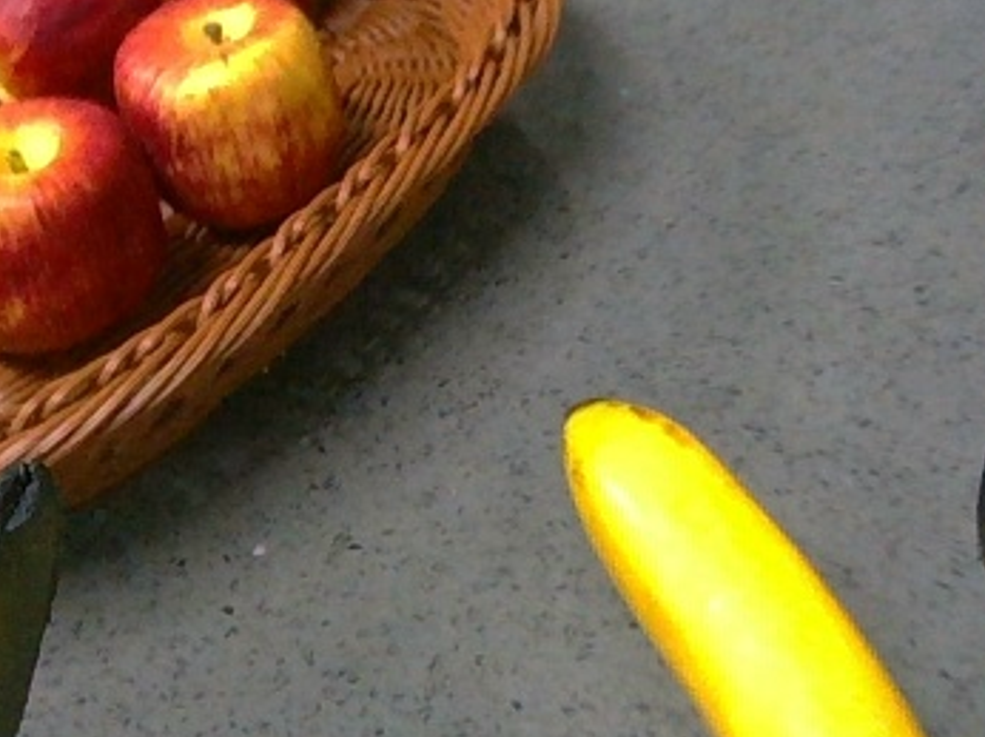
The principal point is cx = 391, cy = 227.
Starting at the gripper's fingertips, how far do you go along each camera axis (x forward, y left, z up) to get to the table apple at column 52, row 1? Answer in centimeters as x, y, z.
(28.0, 12.2, 9.8)
